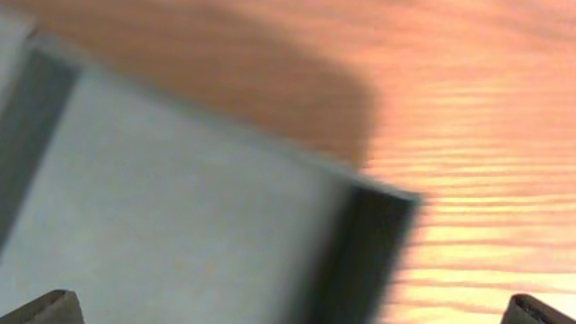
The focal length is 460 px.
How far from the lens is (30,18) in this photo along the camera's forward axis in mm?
241

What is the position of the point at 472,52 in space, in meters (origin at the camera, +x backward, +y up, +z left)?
(-0.302, 0.073, -0.124)

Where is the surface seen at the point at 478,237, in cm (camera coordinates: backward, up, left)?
(-30.7, -5.1, -12.9)

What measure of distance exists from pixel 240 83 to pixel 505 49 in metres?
0.18

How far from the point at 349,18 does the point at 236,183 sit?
12.3 cm

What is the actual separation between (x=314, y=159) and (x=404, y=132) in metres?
0.10

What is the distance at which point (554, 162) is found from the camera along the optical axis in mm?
319

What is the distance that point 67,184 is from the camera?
0.813 feet

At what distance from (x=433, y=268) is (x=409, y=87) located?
120 millimetres

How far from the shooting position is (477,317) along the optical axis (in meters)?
0.31

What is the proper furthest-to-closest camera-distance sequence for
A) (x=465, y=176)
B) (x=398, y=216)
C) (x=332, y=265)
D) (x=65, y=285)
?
(x=465, y=176), (x=332, y=265), (x=65, y=285), (x=398, y=216)

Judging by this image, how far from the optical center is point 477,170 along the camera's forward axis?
0.30 metres

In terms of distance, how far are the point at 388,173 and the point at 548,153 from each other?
0.402 feet

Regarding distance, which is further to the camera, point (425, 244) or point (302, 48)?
point (425, 244)

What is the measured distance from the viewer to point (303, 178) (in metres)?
0.28

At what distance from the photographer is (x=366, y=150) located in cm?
28.7

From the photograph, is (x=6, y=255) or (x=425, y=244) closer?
(x=6, y=255)

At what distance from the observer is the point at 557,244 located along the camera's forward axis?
32.2cm

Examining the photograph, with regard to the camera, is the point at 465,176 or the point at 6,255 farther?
the point at 465,176

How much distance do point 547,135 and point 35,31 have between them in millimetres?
330

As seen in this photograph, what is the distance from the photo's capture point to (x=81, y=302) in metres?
0.25

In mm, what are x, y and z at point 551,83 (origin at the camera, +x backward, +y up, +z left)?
(-317, 55, -185)

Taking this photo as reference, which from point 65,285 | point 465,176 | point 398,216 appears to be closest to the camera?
point 398,216
